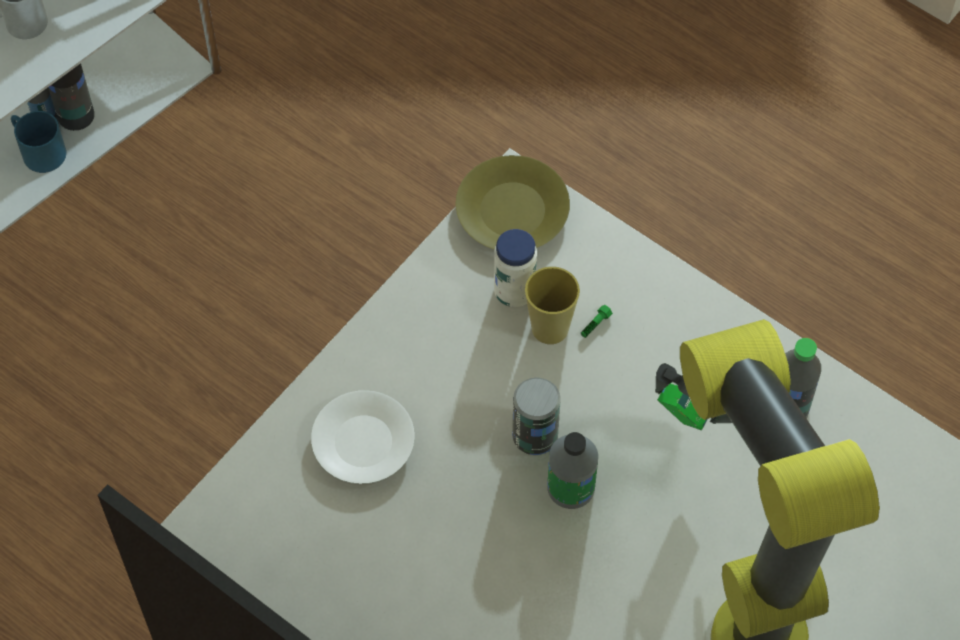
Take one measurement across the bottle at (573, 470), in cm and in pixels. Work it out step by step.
Actual span: about 6.6 cm
Edge pixels: (548, 468), (596, 472)
Apparent span = sqrt((596 - 548)^2 + (472 - 468)^2) = 48 px
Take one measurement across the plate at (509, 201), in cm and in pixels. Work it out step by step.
Actual span: about 17.3 cm
Edge pixels: (455, 204), (569, 199)
Apparent span = sqrt((569 - 455)^2 + (204 - 199)^2) = 114 px
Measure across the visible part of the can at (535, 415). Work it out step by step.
Actual span: about 6.2 cm
Edge pixels: (513, 415), (558, 417)
Apparent span = sqrt((558 - 513)^2 + (417 - 415)^2) = 45 px
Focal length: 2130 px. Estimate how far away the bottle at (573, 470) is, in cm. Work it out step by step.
Distance = focal length * actual span / apparent span = 2130 * 6.6 / 48 = 292.9 cm
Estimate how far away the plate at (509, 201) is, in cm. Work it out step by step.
Distance = focal length * actual span / apparent span = 2130 * 17.3 / 114 = 323.2 cm
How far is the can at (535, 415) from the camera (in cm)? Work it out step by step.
Distance = focal length * actual span / apparent span = 2130 * 6.2 / 45 = 293.5 cm
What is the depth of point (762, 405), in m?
2.517
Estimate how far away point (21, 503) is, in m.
3.985
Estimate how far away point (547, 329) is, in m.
3.085
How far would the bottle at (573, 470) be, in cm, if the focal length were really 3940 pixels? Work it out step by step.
Distance = focal length * actual span / apparent span = 3940 * 6.6 / 48 = 541.8 cm
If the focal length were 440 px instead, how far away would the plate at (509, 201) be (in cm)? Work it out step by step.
Distance = focal length * actual span / apparent span = 440 * 17.3 / 114 = 66.8 cm
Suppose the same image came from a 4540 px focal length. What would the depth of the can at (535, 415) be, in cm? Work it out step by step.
Distance = focal length * actual span / apparent span = 4540 * 6.2 / 45 = 625.5 cm
